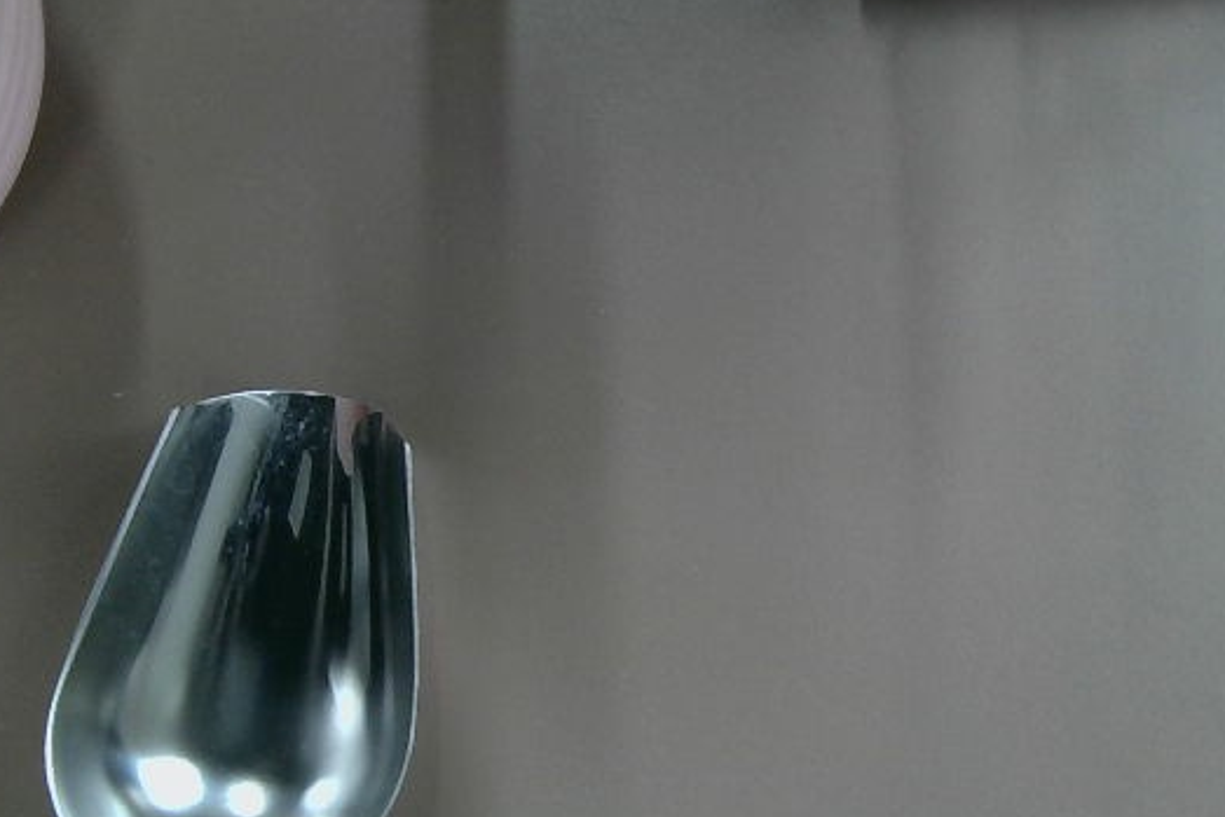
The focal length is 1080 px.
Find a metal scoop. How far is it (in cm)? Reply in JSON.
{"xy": [228, 738], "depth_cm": 29.1}
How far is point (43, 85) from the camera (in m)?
0.328
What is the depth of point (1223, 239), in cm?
34.7
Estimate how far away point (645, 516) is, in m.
0.339
